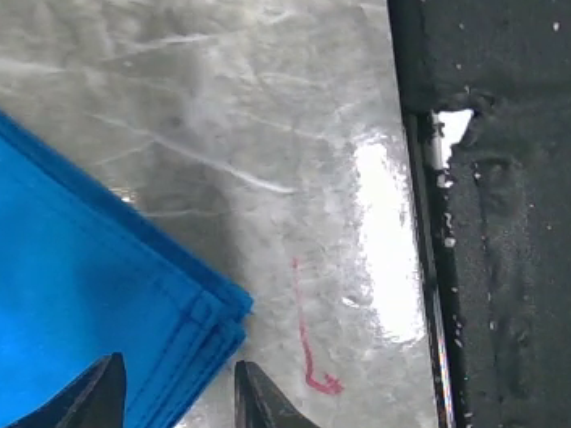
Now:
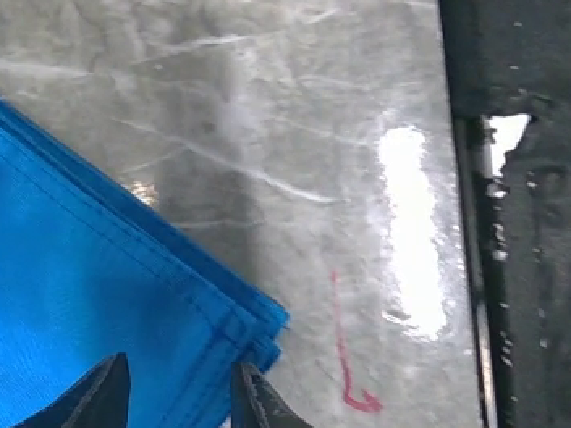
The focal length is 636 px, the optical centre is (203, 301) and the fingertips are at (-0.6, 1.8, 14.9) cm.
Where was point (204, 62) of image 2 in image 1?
[171, 59]
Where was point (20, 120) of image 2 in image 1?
out of view
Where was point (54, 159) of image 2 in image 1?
[28, 150]
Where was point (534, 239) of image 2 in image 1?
[481, 227]
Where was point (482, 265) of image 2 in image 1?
[435, 253]
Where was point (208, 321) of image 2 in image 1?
[176, 306]
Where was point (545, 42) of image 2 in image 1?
[487, 43]
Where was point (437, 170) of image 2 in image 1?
[390, 162]
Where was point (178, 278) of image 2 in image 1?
[148, 265]
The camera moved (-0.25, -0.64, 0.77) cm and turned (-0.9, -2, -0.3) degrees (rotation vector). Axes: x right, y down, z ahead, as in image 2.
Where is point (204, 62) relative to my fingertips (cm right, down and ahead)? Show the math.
In image 1: (171, 59)
Lens distortion: small
Without the rotation = (171, 59) rotated by (0.9, 2, 0.3) degrees = (194, 48)
Disparity in y = 48 - 62 = -14 px
Pixels from centre = 48 - 301 = -253 px
Depth = (focal length · move down - pixels from centre · move ahead) / disparity = (636 · (-0.64) - (-253) · 0.77) / (-14) = (-407.04 - (-194.81)) / (-14) = -212.23 / (-14) = 15.2 cm
Right of the camera = (x - centre x) · depth / focal length = (204 - 203) · 15.2 / 636 = 0.0 cm
Down from the camera = (y - centre y) · depth / focal length = (62 - 301) · 15.2 / 636 = -5.7 cm
From the fingertips = (right, down, depth) - fingertips = (0.0, -5.7, 15.2) - (-0.6, 1.8, 14.9) = (0.6, -7.5, 0.3) cm
Between the fingers? no
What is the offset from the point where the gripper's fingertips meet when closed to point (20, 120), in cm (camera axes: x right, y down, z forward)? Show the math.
In image 1: out of view, so can't triangulate
Depth ≈ 15.3 cm
Right of the camera = (x - centre x) · depth / focal length = (20 - 203) · 15.3 / 636 = -4.4 cm
Down from the camera = (y - centre y) · depth / focal length = (120 - 301) · 15.3 / 636 = -4.4 cm
From the fingertips = (right, down, depth) - fingertips = (-4.4, -4.4, 15.3) - (-0.6, 1.8, 14.9) = (-3.8, -6.2, 0.4) cm
Between the fingers? no
